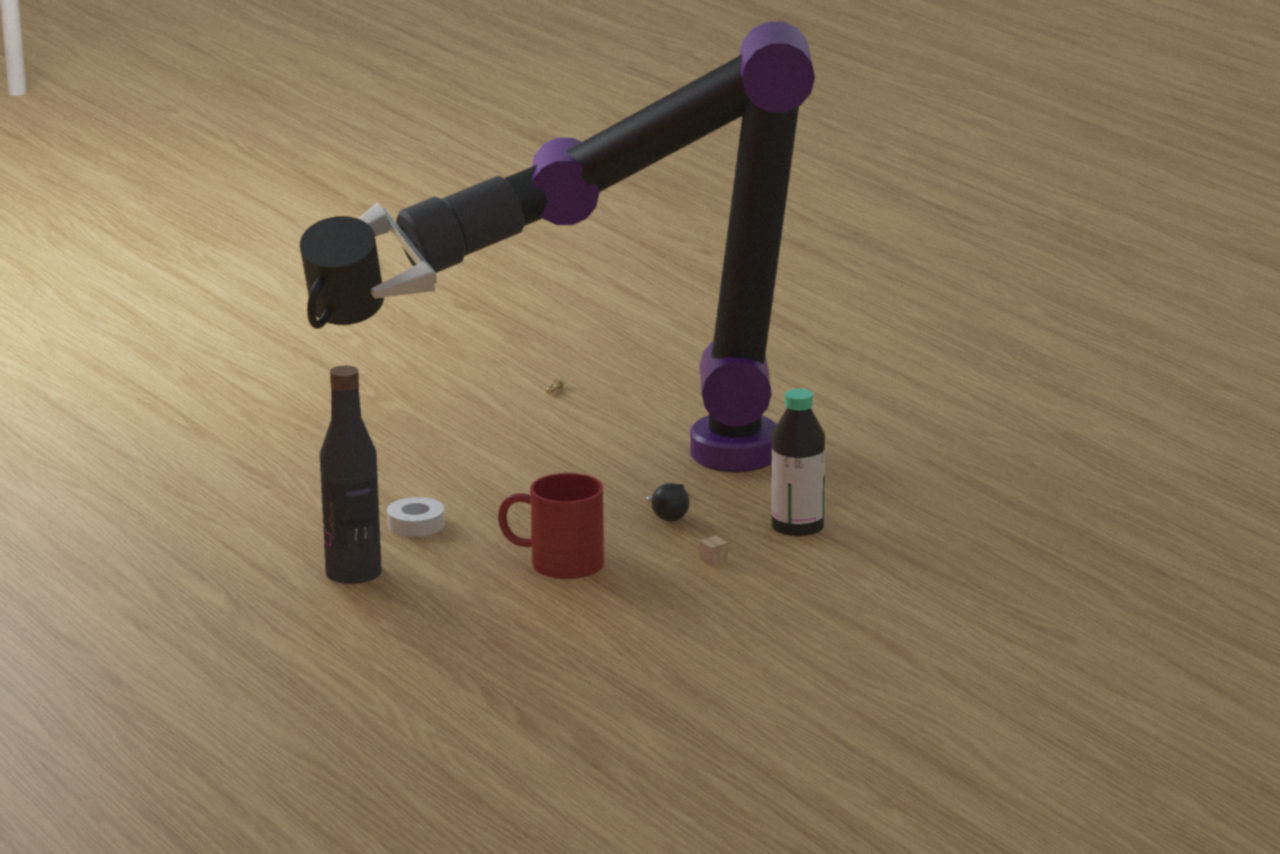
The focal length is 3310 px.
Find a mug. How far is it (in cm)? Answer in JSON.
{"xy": [340, 271], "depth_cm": 364.2}
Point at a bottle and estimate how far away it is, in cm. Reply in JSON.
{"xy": [798, 468], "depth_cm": 356.0}
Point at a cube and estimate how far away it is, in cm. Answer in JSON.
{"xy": [713, 550], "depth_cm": 352.0}
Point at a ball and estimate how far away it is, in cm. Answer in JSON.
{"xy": [670, 502], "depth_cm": 360.4}
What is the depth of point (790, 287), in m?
4.296
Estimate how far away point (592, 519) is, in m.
3.484
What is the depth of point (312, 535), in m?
3.606
